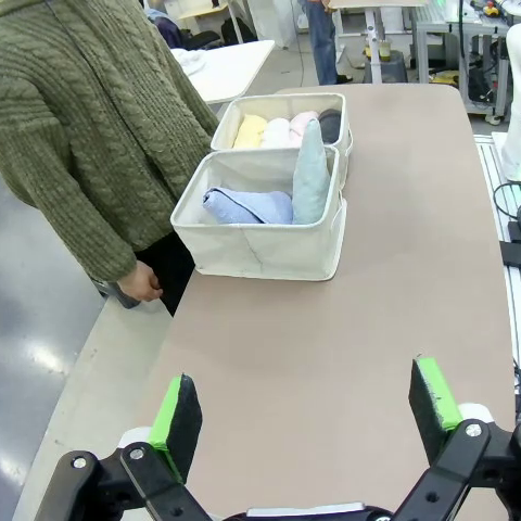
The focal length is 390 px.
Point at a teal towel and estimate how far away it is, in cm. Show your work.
Pixel: (310, 178)
Edges: (296, 171), (328, 173)
Size in pixels = √((328 − 296)² + (173 − 171)²) = 32 px
Actual size ≈ 5.8 cm
Distance from the camera = focal length × actual size ÷ size in pixels = 390 × 5.8 ÷ 32 = 70.7 cm
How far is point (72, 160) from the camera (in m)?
0.65
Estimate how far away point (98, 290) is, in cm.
210.9
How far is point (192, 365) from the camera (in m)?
0.65
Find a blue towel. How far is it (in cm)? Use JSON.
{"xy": [231, 206], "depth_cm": 64.4}
